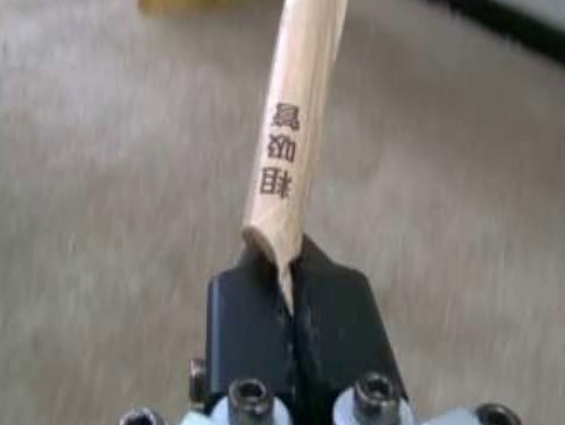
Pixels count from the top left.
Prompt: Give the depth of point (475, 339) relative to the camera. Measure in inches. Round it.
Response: The depth is 19 in.

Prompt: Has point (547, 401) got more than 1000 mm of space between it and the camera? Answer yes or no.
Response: no

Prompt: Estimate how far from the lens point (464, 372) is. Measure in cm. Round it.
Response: I'd estimate 45 cm.

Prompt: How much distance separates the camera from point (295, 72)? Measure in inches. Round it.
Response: 5 in from the camera.

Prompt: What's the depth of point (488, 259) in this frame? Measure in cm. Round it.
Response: The camera is 59 cm from point (488, 259).

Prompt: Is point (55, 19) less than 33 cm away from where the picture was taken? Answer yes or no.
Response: no

